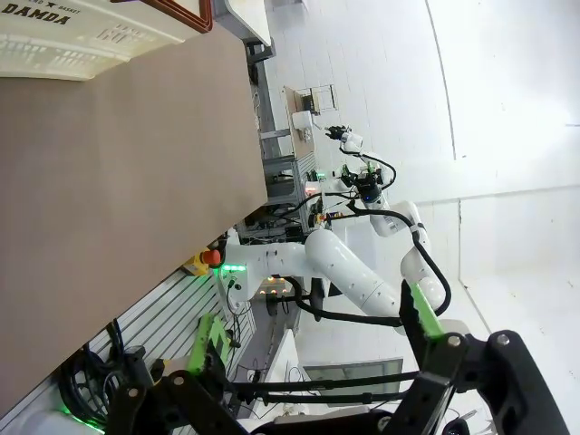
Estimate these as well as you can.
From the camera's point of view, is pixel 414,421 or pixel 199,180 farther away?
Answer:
pixel 199,180
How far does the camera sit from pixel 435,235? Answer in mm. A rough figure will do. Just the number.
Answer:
4303
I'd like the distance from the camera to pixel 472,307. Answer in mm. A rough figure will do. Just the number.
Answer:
3731
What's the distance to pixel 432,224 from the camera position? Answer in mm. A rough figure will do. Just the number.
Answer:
4271
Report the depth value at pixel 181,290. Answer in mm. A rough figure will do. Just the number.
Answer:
809
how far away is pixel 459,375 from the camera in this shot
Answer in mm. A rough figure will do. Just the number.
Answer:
91
